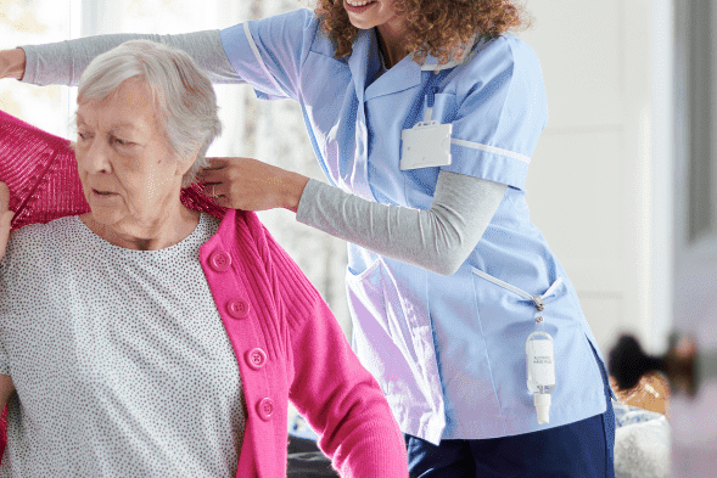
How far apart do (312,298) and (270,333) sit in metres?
0.13

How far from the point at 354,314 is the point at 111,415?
614mm

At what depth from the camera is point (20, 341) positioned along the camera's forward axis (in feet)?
4.73

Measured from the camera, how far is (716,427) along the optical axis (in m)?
0.87

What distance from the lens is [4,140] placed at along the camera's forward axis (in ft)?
5.42

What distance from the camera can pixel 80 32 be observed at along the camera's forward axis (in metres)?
3.69

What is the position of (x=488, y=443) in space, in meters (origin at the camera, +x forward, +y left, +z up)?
(1.68, -0.22, -0.34)

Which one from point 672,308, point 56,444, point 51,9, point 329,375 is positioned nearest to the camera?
point 672,308

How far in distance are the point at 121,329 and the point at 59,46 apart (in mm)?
617

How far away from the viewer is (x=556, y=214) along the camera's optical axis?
12.7ft

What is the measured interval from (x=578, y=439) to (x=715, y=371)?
2.73 feet

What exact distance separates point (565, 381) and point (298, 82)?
0.75 metres

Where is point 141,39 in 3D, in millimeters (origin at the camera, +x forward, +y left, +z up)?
(1729, 380, 350)

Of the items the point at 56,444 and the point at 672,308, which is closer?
the point at 672,308

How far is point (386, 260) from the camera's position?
1.77m

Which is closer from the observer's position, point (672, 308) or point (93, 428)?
point (672, 308)

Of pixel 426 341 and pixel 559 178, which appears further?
pixel 559 178

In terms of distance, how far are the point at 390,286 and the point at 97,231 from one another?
20.7 inches

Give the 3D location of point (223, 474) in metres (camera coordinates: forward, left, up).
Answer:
(1.47, 0.20, -0.35)

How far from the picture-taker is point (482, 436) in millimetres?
1669

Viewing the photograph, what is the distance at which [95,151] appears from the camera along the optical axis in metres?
1.56

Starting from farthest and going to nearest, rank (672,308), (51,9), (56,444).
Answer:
(51,9) > (56,444) > (672,308)

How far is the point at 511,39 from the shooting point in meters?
1.71
